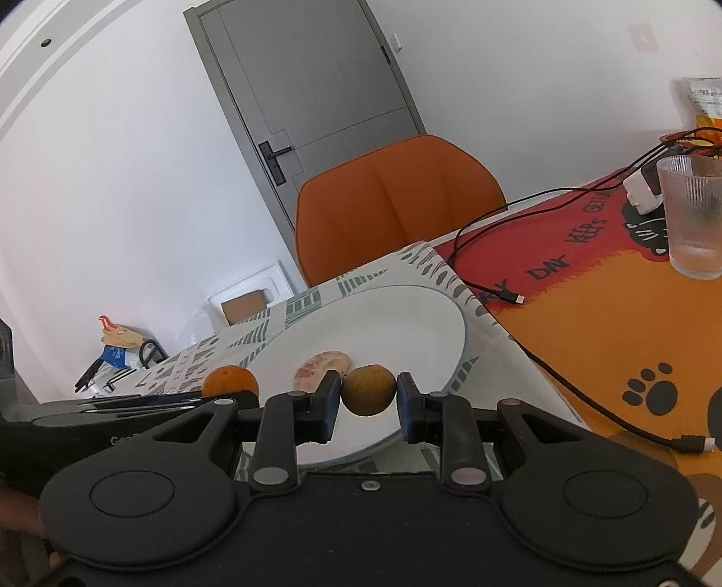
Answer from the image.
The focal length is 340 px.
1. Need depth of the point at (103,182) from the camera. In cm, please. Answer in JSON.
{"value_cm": 135.3}
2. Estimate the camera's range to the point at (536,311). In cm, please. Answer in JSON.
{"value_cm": 27.5}
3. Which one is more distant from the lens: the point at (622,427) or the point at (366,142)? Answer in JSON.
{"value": "point at (366,142)"}
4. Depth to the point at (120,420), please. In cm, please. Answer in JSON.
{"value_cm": 10.7}
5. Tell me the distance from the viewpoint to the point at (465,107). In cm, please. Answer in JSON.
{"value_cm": 107.7}
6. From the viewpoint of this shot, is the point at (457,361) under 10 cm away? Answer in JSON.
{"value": false}
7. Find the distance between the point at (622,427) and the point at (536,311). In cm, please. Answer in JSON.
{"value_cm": 14.5}
